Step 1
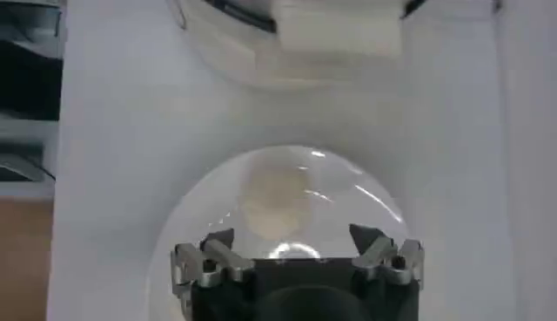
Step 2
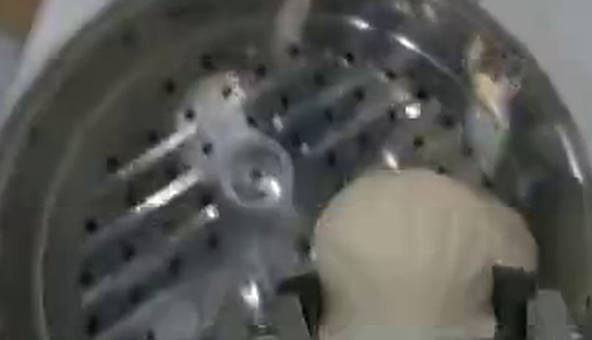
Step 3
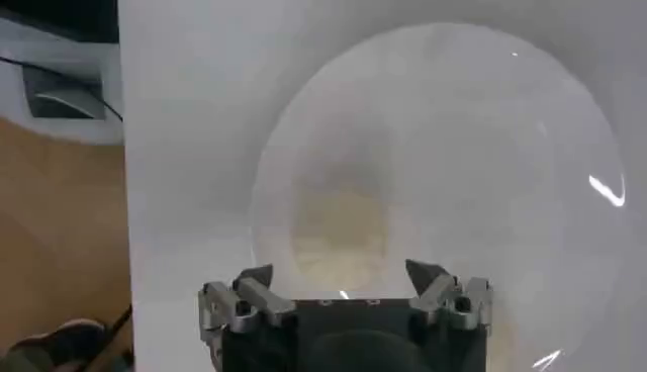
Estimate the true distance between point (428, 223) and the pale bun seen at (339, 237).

3.1 inches

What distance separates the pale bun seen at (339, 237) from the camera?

11.1 inches

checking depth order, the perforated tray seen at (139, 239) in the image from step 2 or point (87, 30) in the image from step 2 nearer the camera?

point (87, 30) in the image from step 2

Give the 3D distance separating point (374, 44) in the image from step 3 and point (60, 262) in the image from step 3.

45.8 inches

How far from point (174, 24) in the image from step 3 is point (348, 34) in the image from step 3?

5.6 inches

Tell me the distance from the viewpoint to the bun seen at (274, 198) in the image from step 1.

13.4 inches

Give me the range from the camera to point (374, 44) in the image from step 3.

9.8 inches

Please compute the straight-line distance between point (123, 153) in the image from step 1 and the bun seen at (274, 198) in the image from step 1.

7.3 inches

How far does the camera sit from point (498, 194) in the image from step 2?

13.9 inches

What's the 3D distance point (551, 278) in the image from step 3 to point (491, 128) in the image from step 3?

5.7 inches

